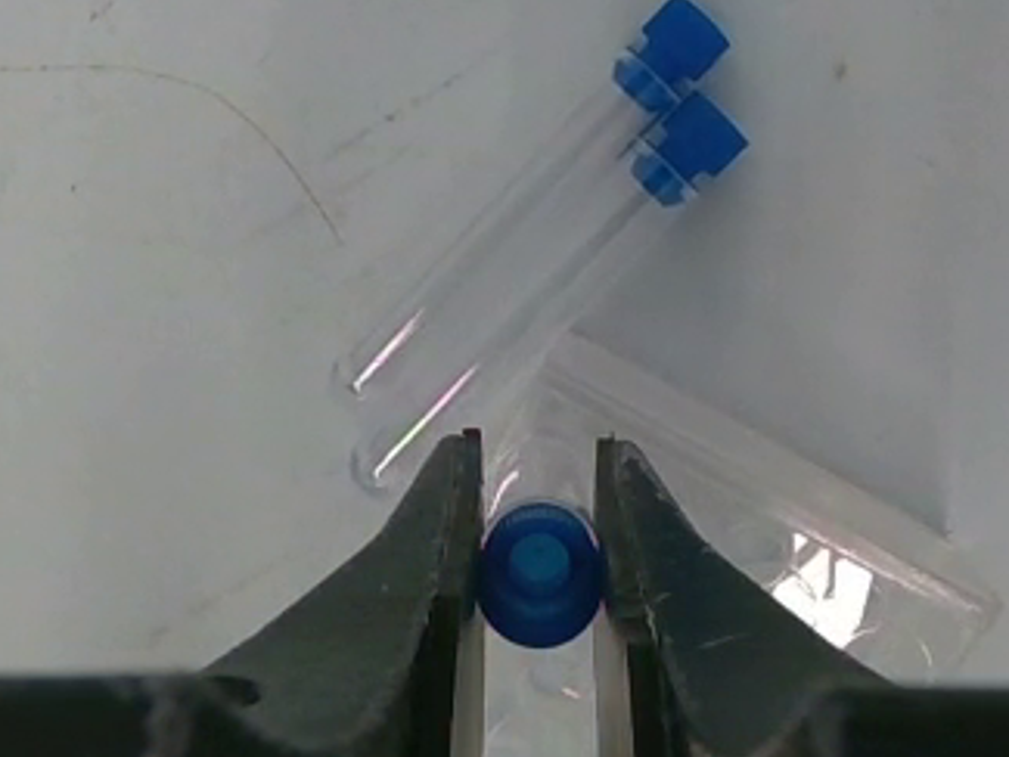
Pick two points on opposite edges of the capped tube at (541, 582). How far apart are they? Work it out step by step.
Actual span ≈ 1.5 cm
Opposite edges: (541, 501), (541, 649)
Apparent span = 649 - 501 = 148 px
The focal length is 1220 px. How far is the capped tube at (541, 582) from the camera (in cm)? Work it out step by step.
Depth = focal length · actual span / apparent span = 1220 · 1.5 / 148 = 12.4 cm
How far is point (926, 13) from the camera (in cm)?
19.6
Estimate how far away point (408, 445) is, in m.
0.211
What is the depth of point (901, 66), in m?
0.197
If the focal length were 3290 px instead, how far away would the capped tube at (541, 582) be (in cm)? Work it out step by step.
Depth = focal length · actual span / apparent span = 3290 · 1.5 / 148 = 33.3 cm
